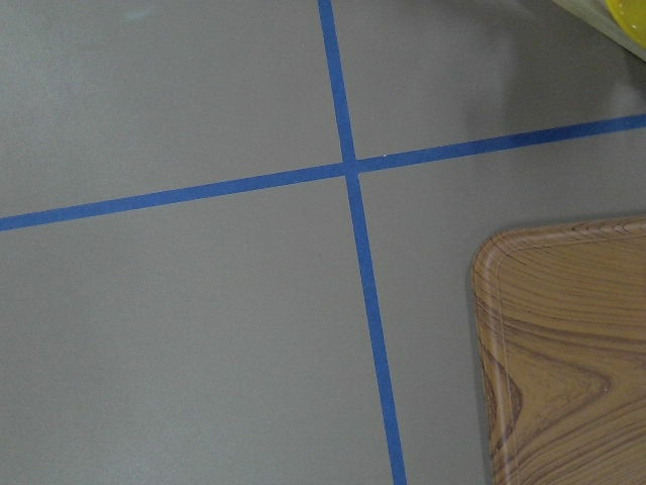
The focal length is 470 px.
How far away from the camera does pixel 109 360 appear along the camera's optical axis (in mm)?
361

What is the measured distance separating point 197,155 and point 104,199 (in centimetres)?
8.0

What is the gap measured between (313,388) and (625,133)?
302 mm

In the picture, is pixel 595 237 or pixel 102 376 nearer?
pixel 595 237

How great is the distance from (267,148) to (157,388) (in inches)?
7.99

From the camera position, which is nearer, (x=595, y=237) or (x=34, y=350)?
(x=595, y=237)

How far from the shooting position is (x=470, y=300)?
35.0 cm

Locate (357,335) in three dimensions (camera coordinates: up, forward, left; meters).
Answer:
(-0.069, 0.355, -0.026)

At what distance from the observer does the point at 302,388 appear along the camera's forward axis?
0.36 metres

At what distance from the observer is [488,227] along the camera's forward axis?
35.2 cm

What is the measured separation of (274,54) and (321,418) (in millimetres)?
279

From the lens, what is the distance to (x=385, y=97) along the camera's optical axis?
0.35 metres

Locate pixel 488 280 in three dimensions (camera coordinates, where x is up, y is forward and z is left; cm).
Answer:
(-2.6, 33.9, -11.9)

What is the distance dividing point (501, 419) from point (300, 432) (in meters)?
0.15

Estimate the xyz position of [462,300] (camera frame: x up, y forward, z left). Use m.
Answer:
(-0.042, 0.351, -0.105)

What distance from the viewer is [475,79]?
1.152 ft

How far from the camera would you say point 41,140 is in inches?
14.25

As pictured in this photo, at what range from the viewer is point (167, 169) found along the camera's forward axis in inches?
14.15

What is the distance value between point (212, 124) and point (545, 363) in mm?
302

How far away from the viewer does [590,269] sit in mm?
336
